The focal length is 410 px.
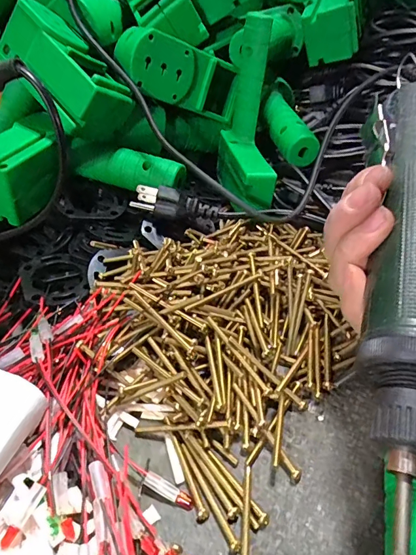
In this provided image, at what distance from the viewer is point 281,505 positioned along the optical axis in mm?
201

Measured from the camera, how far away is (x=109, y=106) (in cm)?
32.6

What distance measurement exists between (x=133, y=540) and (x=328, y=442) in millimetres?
108

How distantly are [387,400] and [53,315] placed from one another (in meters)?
0.21

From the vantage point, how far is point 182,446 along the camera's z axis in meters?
0.22

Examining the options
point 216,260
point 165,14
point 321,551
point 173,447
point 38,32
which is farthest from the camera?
point 165,14

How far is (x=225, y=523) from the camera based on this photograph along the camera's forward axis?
0.19 metres

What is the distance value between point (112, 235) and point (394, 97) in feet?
0.71

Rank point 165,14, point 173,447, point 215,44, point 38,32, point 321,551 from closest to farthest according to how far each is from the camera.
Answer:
point 321,551, point 173,447, point 38,32, point 165,14, point 215,44

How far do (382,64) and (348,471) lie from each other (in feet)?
1.35

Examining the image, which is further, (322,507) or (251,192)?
(251,192)

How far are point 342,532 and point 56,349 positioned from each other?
0.594ft

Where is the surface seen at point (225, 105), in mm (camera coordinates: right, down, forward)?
(17, -171, 409)

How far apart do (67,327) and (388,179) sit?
0.20m

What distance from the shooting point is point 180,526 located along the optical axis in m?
0.20

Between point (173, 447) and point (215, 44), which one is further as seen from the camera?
point (215, 44)

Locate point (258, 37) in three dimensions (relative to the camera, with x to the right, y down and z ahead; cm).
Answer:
(4.0, -19.2, 33.0)

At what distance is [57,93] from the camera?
32.0 cm

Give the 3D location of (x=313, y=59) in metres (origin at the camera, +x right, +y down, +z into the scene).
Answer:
(0.113, -0.232, 0.439)

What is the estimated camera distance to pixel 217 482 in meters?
0.21

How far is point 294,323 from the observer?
0.27 meters

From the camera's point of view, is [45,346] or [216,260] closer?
[45,346]

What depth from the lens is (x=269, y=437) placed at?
21.7 centimetres
